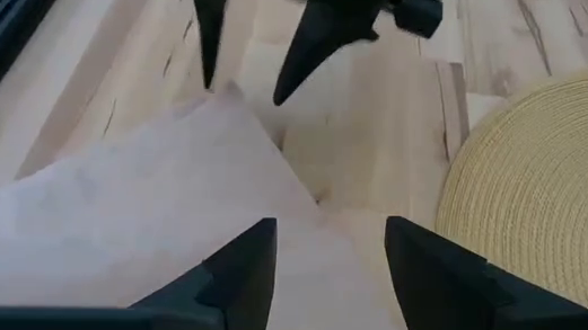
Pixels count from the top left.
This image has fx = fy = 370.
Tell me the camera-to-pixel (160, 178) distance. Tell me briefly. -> Along the camera's viewing axis, pixel (160, 178) is 244 millimetres out.
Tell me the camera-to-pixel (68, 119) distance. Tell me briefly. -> Along the camera's viewing axis, pixel (68, 119) is 268 millimetres out.
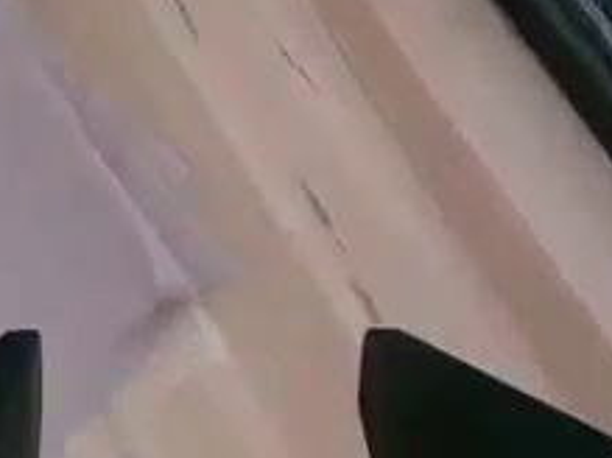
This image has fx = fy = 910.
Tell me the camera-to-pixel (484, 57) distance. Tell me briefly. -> Along the camera's viewing axis, pixel (484, 57) is 397 millimetres out.
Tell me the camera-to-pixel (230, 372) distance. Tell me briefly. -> Along the camera's viewing axis, pixel (230, 372) is 314 millimetres out.
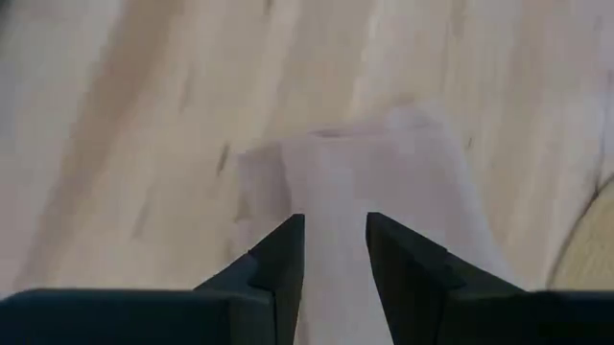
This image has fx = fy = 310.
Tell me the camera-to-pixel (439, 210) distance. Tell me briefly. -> Along the camera's viewing axis, pixel (439, 210) is 172 millimetres out.
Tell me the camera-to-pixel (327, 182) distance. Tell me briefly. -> Along the camera's viewing axis, pixel (327, 182) is 165 millimetres out.
